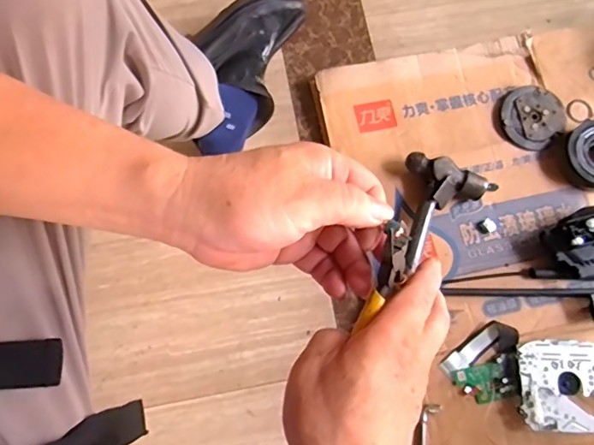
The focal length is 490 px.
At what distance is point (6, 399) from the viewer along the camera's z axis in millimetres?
322

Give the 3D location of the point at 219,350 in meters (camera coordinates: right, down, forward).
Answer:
(-0.111, 0.183, 0.708)

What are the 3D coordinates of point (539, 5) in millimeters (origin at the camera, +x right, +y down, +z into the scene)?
(419, -375, 853)

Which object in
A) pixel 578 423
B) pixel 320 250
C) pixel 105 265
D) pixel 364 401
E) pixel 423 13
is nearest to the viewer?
pixel 364 401

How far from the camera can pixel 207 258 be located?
0.918 feet

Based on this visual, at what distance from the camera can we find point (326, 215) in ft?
0.844

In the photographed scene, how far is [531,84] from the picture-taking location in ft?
2.609

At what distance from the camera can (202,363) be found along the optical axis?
70.4 centimetres

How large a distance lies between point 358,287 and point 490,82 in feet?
2.052

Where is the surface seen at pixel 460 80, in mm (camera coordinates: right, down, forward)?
(261, -226, 789)

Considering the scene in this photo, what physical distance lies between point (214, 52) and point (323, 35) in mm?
199

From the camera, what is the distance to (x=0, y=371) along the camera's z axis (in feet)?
1.055

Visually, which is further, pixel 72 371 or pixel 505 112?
pixel 505 112

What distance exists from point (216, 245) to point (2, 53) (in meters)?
0.182

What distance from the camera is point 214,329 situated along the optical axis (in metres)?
0.715

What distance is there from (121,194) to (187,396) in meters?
0.512

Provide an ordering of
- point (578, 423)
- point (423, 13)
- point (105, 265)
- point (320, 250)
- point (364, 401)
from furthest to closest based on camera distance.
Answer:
point (423, 13) → point (105, 265) → point (578, 423) → point (320, 250) → point (364, 401)

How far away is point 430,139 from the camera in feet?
2.526

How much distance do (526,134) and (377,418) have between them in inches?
25.72

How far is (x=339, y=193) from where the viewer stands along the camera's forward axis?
262 mm

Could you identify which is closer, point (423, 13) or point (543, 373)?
point (543, 373)

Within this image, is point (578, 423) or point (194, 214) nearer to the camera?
point (194, 214)

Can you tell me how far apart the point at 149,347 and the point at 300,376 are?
0.507 m
